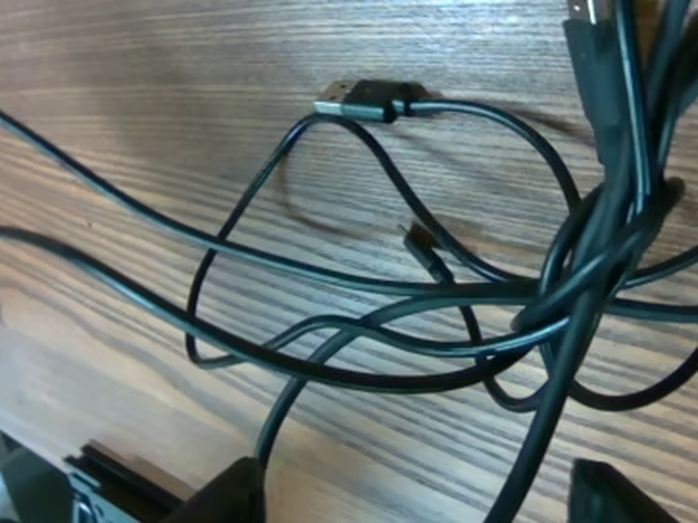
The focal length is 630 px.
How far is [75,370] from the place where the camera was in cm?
44.5

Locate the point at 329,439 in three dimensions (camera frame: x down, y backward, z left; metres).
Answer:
(0.081, -0.289, 0.008)

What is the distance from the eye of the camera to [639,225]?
0.102 metres

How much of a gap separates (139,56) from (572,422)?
220 millimetres

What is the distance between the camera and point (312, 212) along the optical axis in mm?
237

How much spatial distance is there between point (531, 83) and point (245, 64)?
0.364ft

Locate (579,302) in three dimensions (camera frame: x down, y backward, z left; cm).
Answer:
(0.7, -10.5, -4.0)

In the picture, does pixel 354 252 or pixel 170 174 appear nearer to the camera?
pixel 354 252

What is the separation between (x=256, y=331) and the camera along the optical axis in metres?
0.292

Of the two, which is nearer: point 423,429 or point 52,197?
point 423,429

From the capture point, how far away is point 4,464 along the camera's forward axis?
239.0 cm

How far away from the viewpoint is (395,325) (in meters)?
0.232

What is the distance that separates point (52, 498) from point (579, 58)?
9.484 ft

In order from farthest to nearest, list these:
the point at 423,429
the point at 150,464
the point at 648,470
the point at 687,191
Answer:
the point at 150,464 > the point at 423,429 > the point at 648,470 > the point at 687,191

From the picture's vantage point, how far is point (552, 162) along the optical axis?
0.542 ft

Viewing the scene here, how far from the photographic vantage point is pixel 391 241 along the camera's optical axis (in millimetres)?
218

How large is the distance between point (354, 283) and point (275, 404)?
8.9 cm
